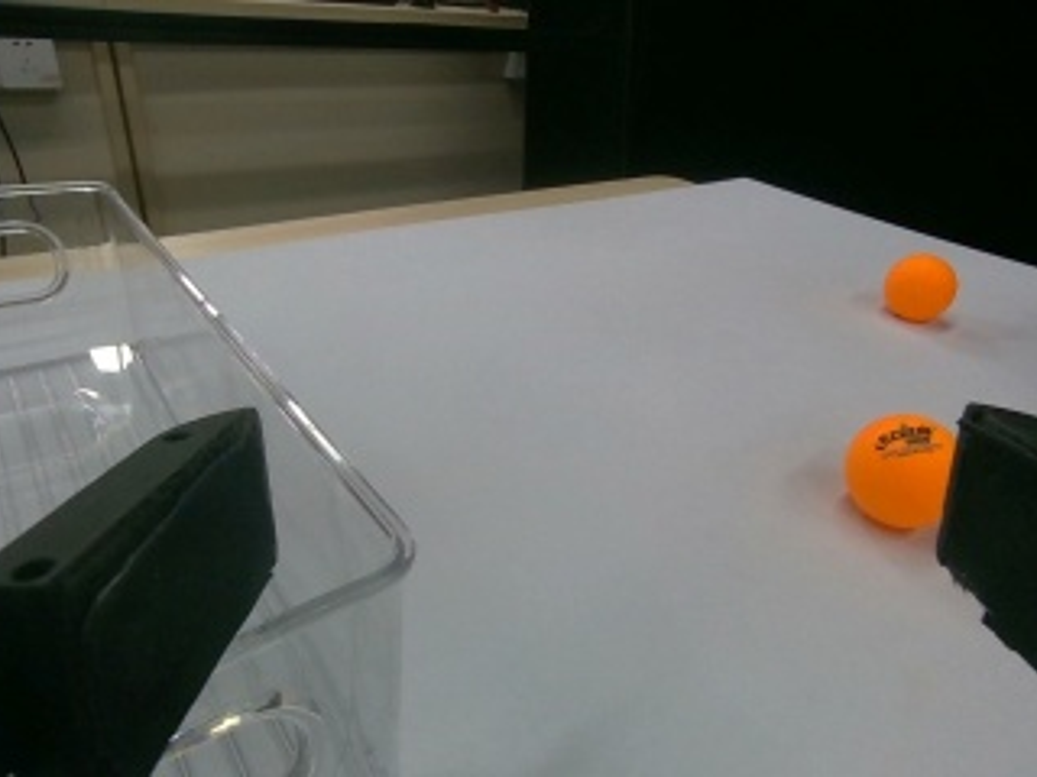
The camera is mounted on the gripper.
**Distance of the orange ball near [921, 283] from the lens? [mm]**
408

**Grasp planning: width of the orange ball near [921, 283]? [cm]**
4.0

